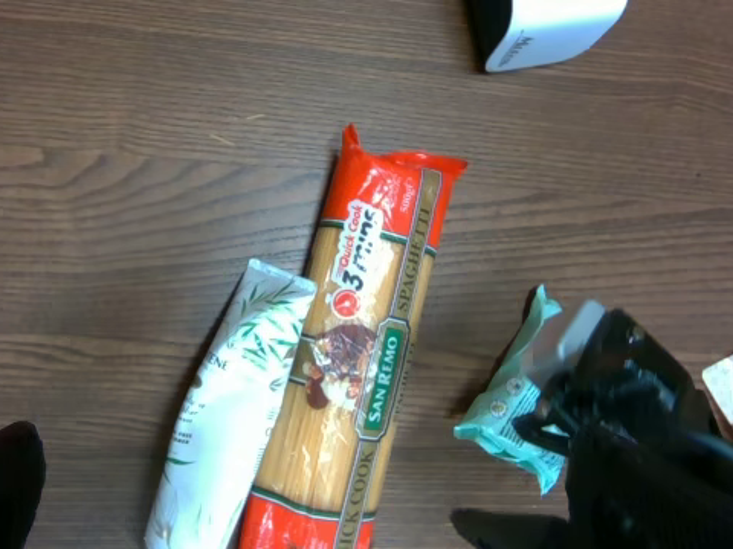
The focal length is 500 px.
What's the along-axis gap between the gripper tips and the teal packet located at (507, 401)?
190 mm
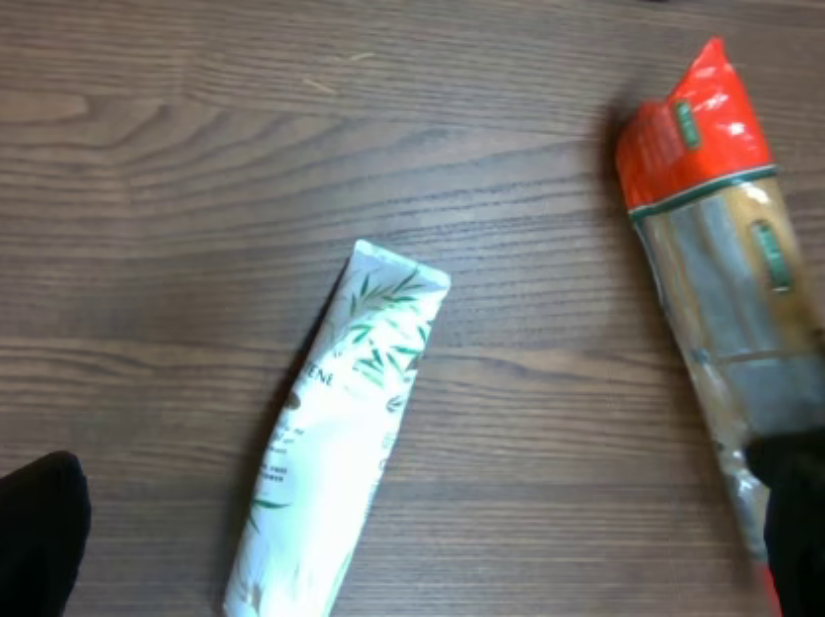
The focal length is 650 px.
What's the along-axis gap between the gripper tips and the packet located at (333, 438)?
156 mm
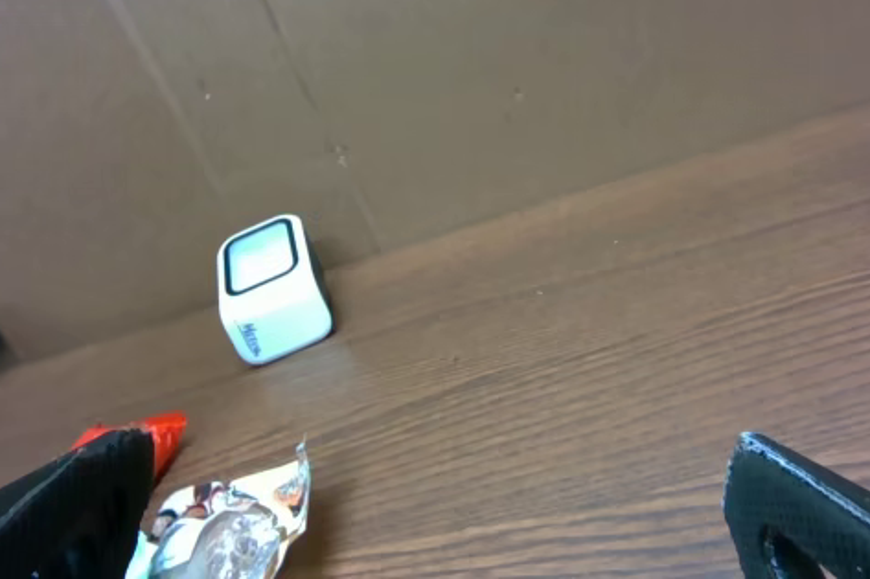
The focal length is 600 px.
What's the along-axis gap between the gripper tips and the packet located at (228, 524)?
162 mm
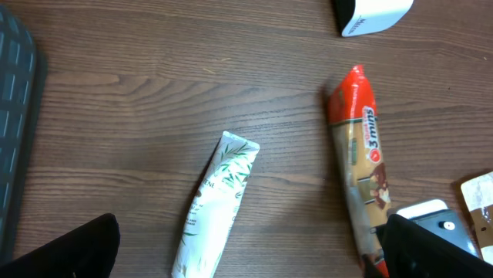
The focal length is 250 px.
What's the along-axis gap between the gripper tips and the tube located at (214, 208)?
157 mm
